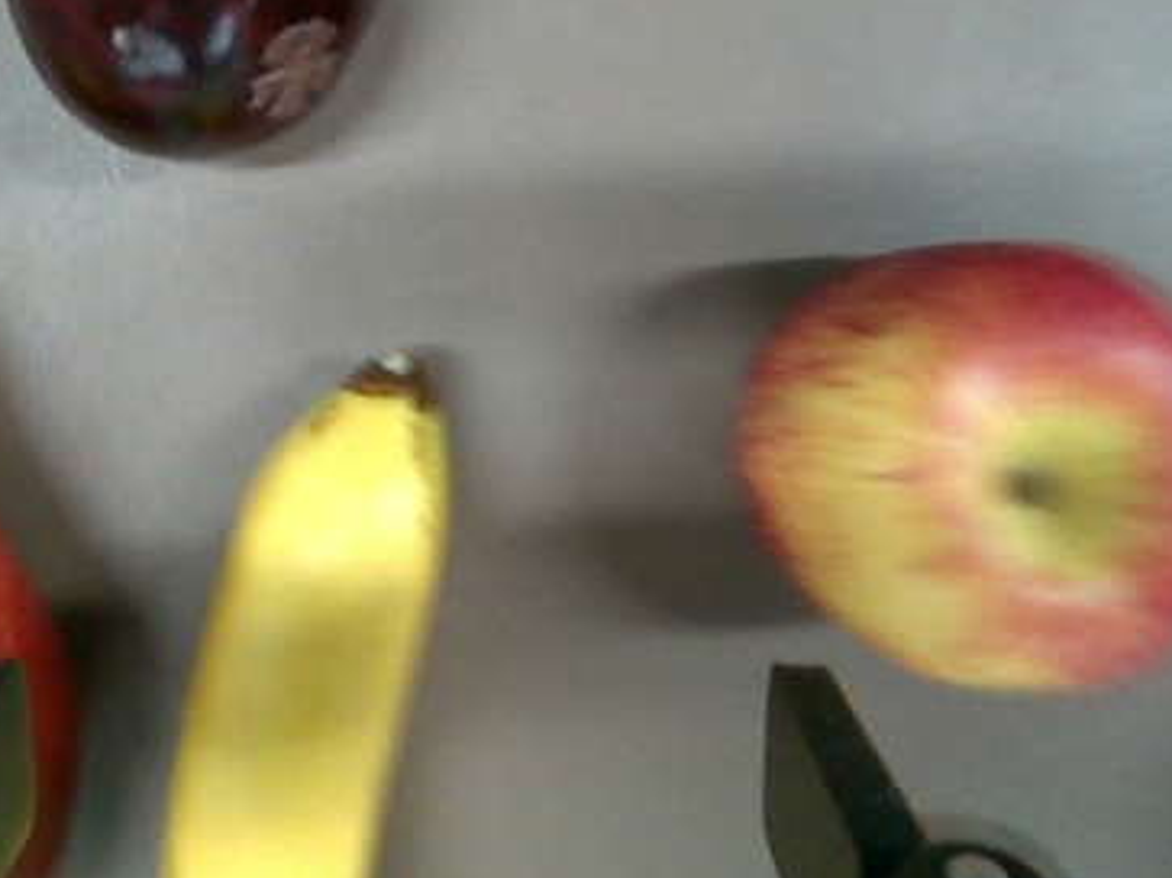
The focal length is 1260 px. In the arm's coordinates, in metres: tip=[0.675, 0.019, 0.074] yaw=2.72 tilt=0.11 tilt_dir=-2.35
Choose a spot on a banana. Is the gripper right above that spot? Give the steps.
Banana: at (318, 624)
Where the gripper would land: (404, 636)
Gap right in the image ≈ -0.014 m
Gap up in the image ≈ 0.004 m
Image right, in the arm's axes = (cos(yaw), sin(yaw)) = (cos(2.72), sin(2.72)) = (-0.912, 0.409)
Image up, in the arm's axes = (-sin(yaw), cos(yaw)) = (-0.409, -0.912)
Move = gap right × image right + gap up × image up = -0.014 × (-0.912, 0.409) + 0.004 × (-0.409, -0.912) = (0.011, -0.009) m
Goal = tip + move = (0.675, 0.019) + (0.011, -0.009) = (0.686, 0.010) m
Length of the move = √(0.011² + (-0.009)²) = 0.014 m
Lined up (within 0.02 m)? 0.014 < 0.02, so yes
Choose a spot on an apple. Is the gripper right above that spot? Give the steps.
Apple: at (1005, 463)
Where the gripper would land: (404, 636)
Gap right in the image ≈ 0.088 m
Gap up in the image ≈ 0.032 m
Image right, in the arm's axes = (cos(yaw), sin(yaw)) = (cos(2.72), sin(2.72)) = (-0.912, 0.409)
Image up, in the arm's axes = (-sin(yaw), cos(yaw)) = (-0.409, -0.912)
Move = gap right × image right + gap up × image up = 0.088 × (-0.912, 0.409) + 0.032 × (-0.409, -0.912) = (-0.093, 0.007) m
Goal = tip + move = (0.675, 0.019) + (-0.093, 0.007) = (0.582, 0.026) m
Length of the move = √((-0.093)² + 0.007²) = 0.093 m
Lined up (within 0.02 m)? 0.093 ≥ 0.02, so no
